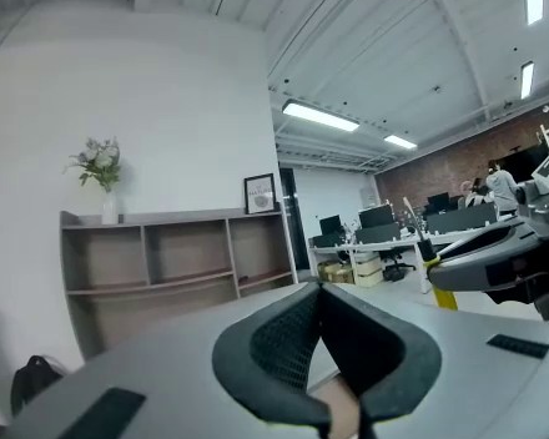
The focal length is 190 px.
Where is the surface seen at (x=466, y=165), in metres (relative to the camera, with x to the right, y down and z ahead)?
(4.875, -1.282, 3.157)

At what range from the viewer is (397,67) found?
164.9cm

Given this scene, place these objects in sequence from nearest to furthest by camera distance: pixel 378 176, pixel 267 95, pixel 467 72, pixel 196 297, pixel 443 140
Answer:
pixel 196 297 → pixel 267 95 → pixel 467 72 → pixel 443 140 → pixel 378 176

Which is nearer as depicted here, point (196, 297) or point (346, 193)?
point (196, 297)

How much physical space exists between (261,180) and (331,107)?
2.45 m

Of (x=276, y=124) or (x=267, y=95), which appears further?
(x=276, y=124)

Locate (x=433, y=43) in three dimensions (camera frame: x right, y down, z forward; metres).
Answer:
(1.782, -2.089, 1.118)

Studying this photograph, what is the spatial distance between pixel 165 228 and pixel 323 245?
3560 millimetres

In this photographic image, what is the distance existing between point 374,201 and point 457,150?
9.527 feet

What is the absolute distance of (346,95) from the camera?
228.7 centimetres

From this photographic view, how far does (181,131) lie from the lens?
890 mm

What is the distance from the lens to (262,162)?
3.532ft

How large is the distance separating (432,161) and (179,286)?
6.00 meters

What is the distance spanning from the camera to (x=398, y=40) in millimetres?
1232

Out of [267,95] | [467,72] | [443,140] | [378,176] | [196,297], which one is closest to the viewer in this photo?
[196,297]

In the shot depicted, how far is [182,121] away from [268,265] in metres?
0.87

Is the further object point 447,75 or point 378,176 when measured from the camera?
point 378,176

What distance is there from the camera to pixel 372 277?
10.259 ft

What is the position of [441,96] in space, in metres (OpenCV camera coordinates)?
(2.903, -2.178, 2.079)

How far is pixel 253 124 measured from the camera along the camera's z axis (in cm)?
108.5

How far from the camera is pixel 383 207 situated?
2608 mm

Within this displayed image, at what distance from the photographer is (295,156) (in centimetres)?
427.1

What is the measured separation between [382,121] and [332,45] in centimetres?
222.1
